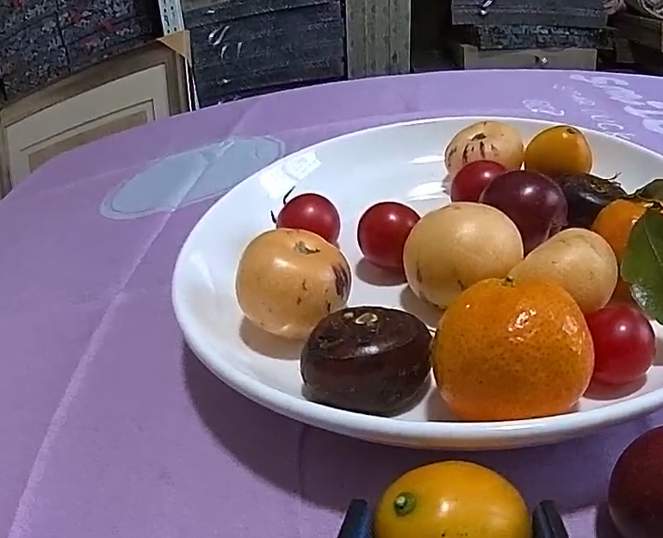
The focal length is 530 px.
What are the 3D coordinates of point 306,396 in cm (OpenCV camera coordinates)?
(-0.8, 4.0, 16.6)

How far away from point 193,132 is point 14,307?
309 mm

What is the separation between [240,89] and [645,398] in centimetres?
136.1

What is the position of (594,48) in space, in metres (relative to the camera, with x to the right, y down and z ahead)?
(0.634, -0.613, 1.183)

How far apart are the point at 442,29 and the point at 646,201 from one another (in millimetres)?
1295

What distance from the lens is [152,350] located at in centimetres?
23.8

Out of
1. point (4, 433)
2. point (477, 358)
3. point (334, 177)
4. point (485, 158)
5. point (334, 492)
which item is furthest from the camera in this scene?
point (334, 177)

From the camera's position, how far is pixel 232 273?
0.24 metres

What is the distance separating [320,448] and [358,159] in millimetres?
193

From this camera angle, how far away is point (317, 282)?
187 millimetres

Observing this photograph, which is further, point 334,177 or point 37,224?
point 37,224

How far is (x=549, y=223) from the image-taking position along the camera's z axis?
0.704ft

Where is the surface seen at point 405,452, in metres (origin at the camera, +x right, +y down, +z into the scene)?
(0.023, 0.059, 0.162)

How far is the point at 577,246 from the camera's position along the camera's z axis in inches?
6.50

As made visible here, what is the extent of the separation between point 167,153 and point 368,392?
439mm

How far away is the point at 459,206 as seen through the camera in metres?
0.20

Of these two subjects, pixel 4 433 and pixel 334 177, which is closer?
pixel 4 433

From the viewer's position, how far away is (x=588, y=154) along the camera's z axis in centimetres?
26.0

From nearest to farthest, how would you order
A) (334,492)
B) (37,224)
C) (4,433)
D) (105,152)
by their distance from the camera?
1. (334,492)
2. (4,433)
3. (37,224)
4. (105,152)

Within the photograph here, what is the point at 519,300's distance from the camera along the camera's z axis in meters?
0.14

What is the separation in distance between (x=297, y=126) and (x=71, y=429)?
1.195 ft

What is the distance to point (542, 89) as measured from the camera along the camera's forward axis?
0.54 m

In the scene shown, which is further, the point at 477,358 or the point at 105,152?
the point at 105,152
